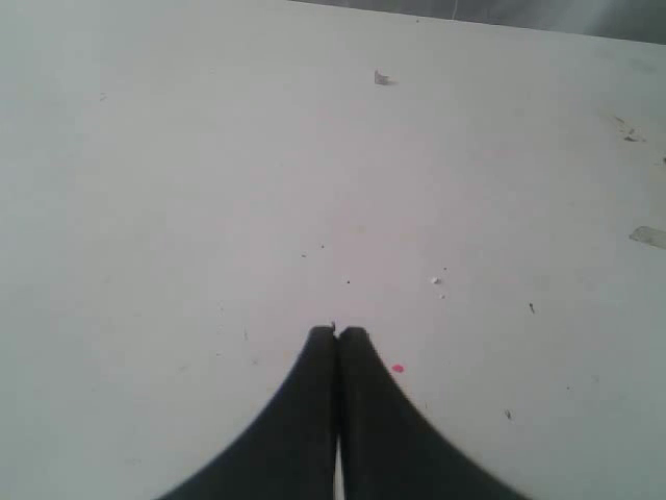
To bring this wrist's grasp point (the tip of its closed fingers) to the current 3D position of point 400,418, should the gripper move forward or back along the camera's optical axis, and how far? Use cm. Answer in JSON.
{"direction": "back", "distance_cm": 4.0}

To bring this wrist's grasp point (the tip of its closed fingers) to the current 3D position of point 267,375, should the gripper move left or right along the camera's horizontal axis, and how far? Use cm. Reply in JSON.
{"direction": "left", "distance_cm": 3.3}

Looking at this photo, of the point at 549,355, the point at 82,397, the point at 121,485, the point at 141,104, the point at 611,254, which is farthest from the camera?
the point at 141,104

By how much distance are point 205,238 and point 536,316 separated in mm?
206

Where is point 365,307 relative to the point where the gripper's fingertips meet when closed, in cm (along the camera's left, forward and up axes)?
(-1.8, 17.3, -1.4)

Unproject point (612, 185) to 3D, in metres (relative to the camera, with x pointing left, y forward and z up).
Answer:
(-0.220, 0.404, 0.032)

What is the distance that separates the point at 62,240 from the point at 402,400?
0.957 ft

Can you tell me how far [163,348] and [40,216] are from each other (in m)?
0.140

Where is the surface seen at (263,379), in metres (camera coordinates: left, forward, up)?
(0.033, 0.253, -0.075)

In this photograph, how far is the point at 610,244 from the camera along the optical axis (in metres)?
0.352

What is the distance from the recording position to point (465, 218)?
0.361 metres

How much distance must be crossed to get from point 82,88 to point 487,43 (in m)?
0.432

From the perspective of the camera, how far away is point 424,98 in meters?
0.485

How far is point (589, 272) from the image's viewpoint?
12.95 inches

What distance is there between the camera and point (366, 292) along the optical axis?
0.988 feet

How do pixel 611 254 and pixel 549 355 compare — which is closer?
pixel 549 355

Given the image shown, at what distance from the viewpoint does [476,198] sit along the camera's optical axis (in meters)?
0.379

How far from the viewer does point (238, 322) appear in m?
0.278

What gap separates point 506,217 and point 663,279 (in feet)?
0.336

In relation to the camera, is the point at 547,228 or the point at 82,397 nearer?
the point at 82,397

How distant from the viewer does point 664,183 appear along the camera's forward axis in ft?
1.355

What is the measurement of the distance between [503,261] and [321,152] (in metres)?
0.164

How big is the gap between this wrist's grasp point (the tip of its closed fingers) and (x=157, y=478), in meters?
0.141

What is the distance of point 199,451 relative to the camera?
8.85 inches

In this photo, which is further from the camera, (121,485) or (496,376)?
(496,376)

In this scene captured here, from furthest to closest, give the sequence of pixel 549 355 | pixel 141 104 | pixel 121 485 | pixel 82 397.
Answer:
pixel 141 104
pixel 549 355
pixel 82 397
pixel 121 485

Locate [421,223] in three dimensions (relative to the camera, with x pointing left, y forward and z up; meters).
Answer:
(-0.062, 0.352, 0.002)
